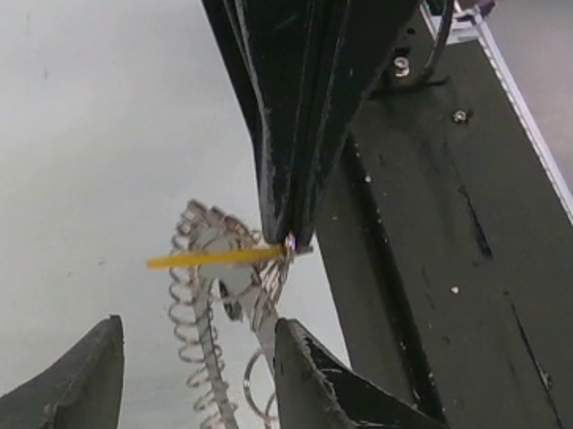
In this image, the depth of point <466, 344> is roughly 367 mm.
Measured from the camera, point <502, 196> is 422 mm away.
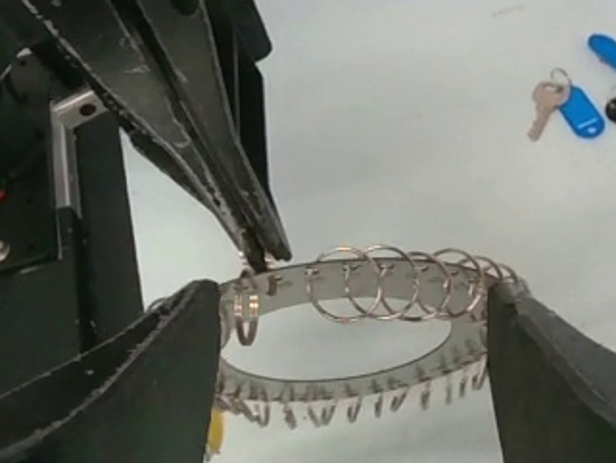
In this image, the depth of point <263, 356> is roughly 457 mm.
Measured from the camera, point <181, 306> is 128 mm away.
